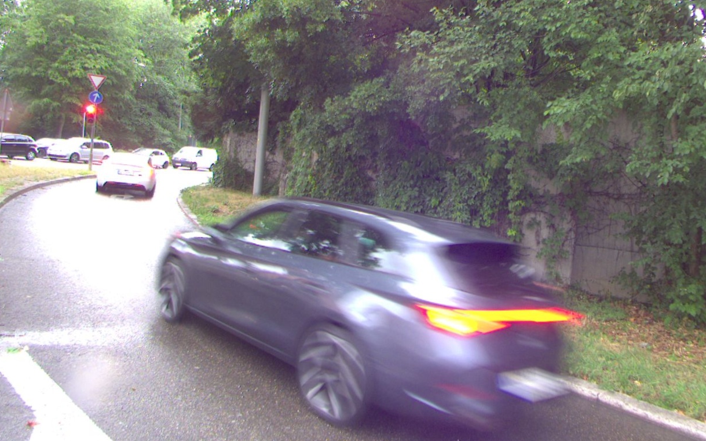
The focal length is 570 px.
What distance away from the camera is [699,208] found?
21.8 ft

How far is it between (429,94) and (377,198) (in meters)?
3.56

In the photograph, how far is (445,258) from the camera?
3639 millimetres

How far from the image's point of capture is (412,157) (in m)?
10.0

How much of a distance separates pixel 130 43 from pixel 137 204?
155 feet

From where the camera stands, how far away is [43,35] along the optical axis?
54.4 meters

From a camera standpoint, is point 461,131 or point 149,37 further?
point 149,37

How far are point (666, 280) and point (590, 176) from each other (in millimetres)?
2302

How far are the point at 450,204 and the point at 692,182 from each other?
3.74 meters

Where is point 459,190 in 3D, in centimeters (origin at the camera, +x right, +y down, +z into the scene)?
(171, -47, 900)

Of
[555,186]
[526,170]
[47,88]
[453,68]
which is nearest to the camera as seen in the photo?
[453,68]

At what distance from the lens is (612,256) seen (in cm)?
974

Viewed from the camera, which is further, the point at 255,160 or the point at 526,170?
the point at 255,160

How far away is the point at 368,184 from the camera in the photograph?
13.4 m

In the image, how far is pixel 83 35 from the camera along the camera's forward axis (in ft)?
188

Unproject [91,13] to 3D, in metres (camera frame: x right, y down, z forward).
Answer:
(-27.08, -20.97, 62.37)

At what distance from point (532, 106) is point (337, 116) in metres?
3.09

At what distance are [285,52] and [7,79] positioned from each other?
56.4 m

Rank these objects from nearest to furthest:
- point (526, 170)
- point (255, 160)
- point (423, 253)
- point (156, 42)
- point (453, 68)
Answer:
point (423, 253) < point (453, 68) < point (526, 170) < point (255, 160) < point (156, 42)

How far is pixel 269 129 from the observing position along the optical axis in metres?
25.0

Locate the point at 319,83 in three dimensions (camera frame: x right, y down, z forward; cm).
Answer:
(-59, -246, 1066)

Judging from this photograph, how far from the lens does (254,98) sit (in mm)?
24461

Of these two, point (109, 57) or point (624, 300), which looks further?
point (109, 57)
